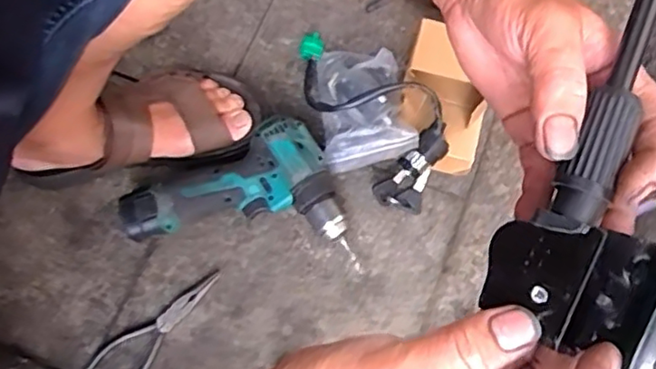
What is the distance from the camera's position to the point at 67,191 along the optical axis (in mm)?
721

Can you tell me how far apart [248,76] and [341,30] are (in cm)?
12.2

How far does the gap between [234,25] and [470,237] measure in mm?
371

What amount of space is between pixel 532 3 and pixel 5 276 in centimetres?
63.1

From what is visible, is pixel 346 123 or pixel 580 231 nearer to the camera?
pixel 580 231

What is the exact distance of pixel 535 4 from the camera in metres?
0.264

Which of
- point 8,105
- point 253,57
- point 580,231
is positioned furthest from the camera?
point 253,57

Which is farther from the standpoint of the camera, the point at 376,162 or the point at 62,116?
the point at 376,162

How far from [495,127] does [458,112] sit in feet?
0.150

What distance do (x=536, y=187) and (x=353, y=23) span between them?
477 millimetres

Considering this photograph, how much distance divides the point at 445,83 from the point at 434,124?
59mm

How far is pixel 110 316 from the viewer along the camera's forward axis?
687 mm

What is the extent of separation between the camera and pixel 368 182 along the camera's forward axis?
27.34 inches

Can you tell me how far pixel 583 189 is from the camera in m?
0.252

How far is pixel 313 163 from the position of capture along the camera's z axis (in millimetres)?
661

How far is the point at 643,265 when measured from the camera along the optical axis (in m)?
0.248

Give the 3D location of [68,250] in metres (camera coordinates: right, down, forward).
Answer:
(-0.266, 0.066, 0.705)

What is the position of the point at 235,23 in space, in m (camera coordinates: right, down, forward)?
(-0.108, -0.193, 0.749)

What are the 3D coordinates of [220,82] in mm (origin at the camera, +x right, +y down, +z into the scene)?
(-117, -115, 713)

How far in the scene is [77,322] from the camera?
0.690 metres

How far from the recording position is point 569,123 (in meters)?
0.253

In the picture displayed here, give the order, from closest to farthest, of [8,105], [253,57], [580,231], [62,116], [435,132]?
[580,231] < [8,105] < [62,116] < [435,132] < [253,57]

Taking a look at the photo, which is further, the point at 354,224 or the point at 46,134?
the point at 354,224
